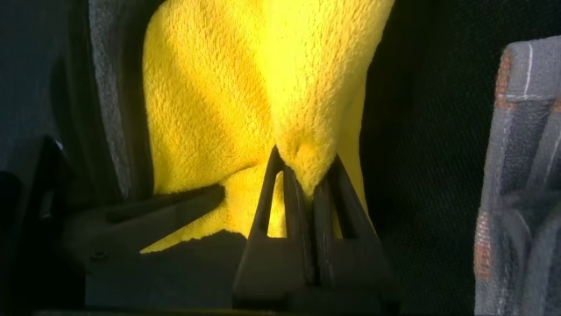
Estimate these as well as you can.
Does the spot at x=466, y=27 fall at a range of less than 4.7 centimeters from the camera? No
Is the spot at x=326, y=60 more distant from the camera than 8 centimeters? Yes
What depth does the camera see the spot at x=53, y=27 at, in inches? It's 8.7 inches away.
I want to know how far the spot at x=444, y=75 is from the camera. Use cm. The spot at x=444, y=75 sits about 12.1 centimeters away.
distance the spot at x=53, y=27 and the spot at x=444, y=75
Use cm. approx 27.6 centimeters
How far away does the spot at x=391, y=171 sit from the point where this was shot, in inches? Depth: 5.3 inches.
